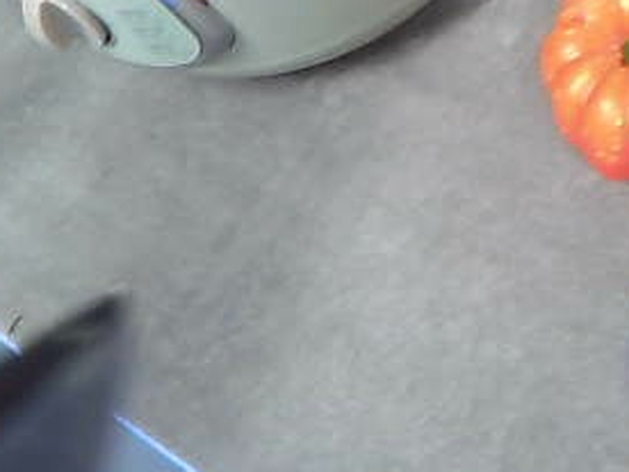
Estimate the camera's range to the spot at pixel [349, 62]. Use centimetres. Tell me briefly.
=> Its depth is about 44 centimeters.
Identify whichever of the spot at pixel [397, 343] and the spot at pixel [219, 137] lies farther from the camera. Tell me briefly.
=> The farther one is the spot at pixel [219, 137].
How distant is the spot at pixel [456, 363] from the spot at pixel [349, 62] (centimetres)? Tell me briefly.
=> Approximately 14 centimeters.
For this image, determine the depth of the spot at pixel [509, 103]. Use centimetres. Tell me briefly.
=> 41 centimeters or so.
If I'm looking through this camera, how far away is the spot at pixel [286, 210] (centimetres)? Tell me briefly.
=> Estimated at 43 centimeters.
Estimate depth: the spot at pixel [486, 238]. Use centimetres. Tell me briefly.
=> It's 40 centimeters away.
